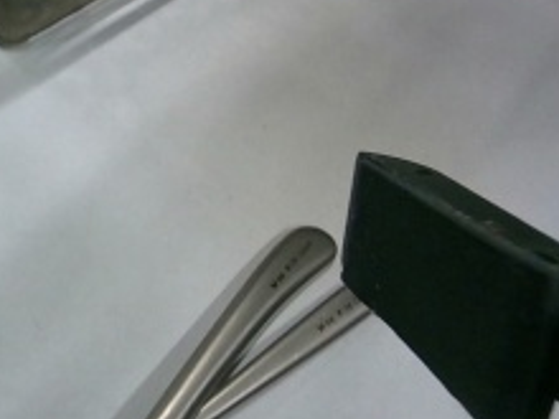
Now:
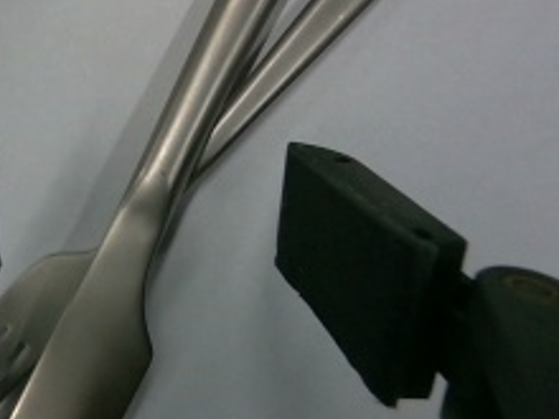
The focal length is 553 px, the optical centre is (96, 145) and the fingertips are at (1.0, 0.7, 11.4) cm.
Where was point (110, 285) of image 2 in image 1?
out of view
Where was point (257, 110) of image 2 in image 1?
[233, 404]
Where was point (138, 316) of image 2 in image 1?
out of view
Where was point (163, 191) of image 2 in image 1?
out of view
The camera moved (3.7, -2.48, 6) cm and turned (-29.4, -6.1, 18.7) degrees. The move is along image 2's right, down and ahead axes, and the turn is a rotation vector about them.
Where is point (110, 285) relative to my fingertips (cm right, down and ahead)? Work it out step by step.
Same point in image 1: out of view, so can't triangulate
Estimated depth ≈ 12.1 cm
Right of the camera = (x - centre x) * depth / focal length = (110 - 96) * 12.1 / 553 = 0.3 cm
Down from the camera = (y - centre y) * depth / focal length = (285 - 145) * 12.1 / 553 = 3.1 cm
From the fingertips = (right, down, depth) - fingertips = (0.3, 3.1, 12.1) - (1.0, 0.7, 11.4) = (-0.7, 2.4, 0.7) cm
If I closed now, would that point be between the fingertips? no
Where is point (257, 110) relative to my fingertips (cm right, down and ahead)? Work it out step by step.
Same point in image 1: (233, 404)
Lens distortion: small
With the camera's turn undone = (233, 404) rotated by (29.4, 6.1, -18.7) degrees = (313, 48)
Disparity in y = 48 - 110 = -62 px
Pixels from centre = 48 - 145 = -97 px
Depth = (focal length * move down - pixels from centre * move ahead) / disparity = (553 * (-2.48) - (-97) * 6) / (-62) = (-1371.44 - (-582)) / (-62) = -789.44 / (-62) = 12.7 cm
Right of the camera = (x - centre x) * depth / focal length = (257 - 96) * 12.7 / 553 = 3.7 cm
Down from the camera = (y - centre y) * depth / focal length = (110 - 145) * 12.7 / 553 = -0.8 cm
From the fingertips = (right, down, depth) - fingertips = (3.7, -0.8, 12.7) - (1.0, 0.7, 11.4) = (2.7, -1.5, 1.3) cm
If I closed now, would that point be between the fingertips? no
